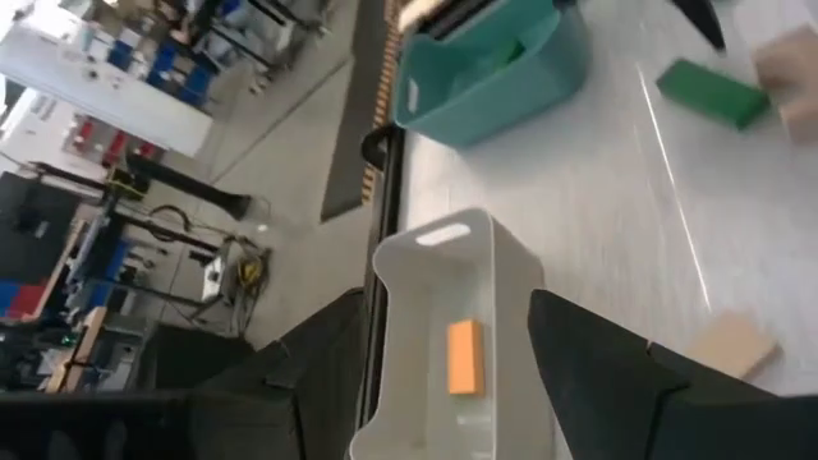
How much jaw opening does the orange block require, in cm? I'd put it at 3.3 centimeters.
what depth is the orange block at
[cm] I'd estimate 36.2 centimeters.
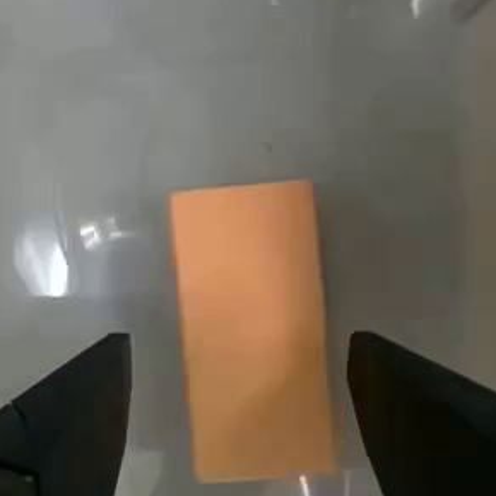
How much jaw opening does the orange bar block require, in cm? I'd put it at 2.9 centimeters.
what depth is the orange bar block at
[cm] I'd estimate 11.5 centimeters.
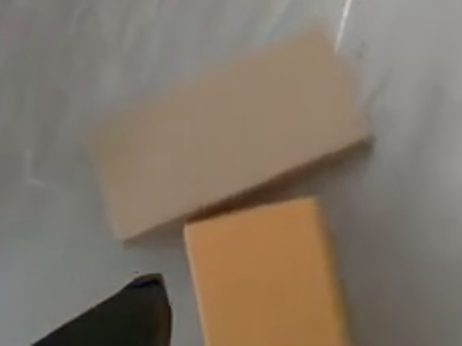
How much jaw opening does the tan block require, in cm? I'd put it at 2.9 centimeters.
what depth is the tan block at
[cm] I'd estimate 14.4 centimeters.
